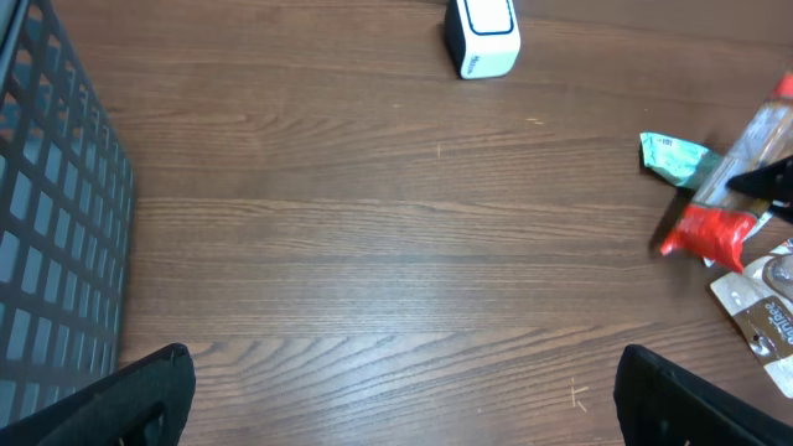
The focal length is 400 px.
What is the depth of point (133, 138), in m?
0.473
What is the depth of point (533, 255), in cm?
50.7
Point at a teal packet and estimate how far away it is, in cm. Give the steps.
Location: (678, 159)
Edges: (670, 182), (682, 140)
Apparent size = sqrt((682 - 670)^2 + (182 - 140)^2) = 44 px
Real size ≈ 6.3 cm
Distance = focal length * real size / apparent size = 400 * 6.3 / 44 = 57.3 cm
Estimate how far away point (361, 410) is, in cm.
40.1
